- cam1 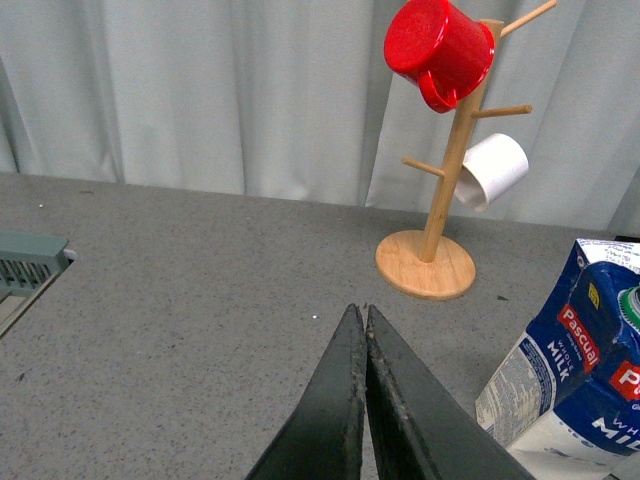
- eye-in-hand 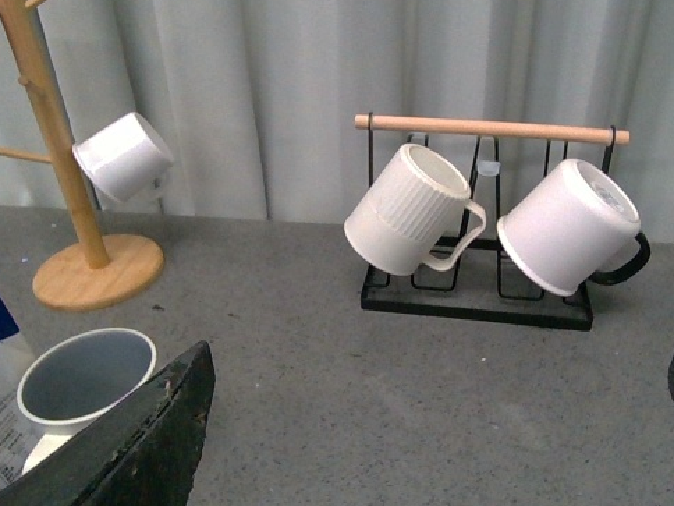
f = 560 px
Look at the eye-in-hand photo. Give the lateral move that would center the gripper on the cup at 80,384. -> 8.7 inches to the left
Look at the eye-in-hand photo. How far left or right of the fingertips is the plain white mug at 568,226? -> 5.5 inches to the right
